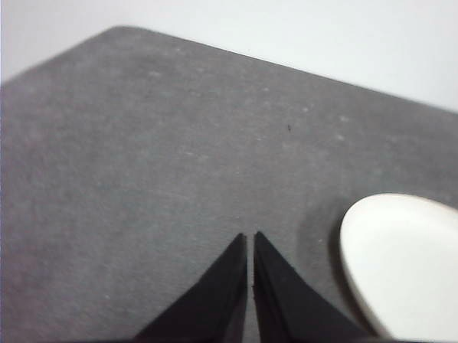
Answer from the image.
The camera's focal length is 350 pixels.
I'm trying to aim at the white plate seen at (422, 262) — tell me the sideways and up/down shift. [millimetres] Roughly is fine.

right 154 millimeters and down 127 millimeters

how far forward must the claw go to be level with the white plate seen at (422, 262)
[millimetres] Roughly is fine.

159 millimeters

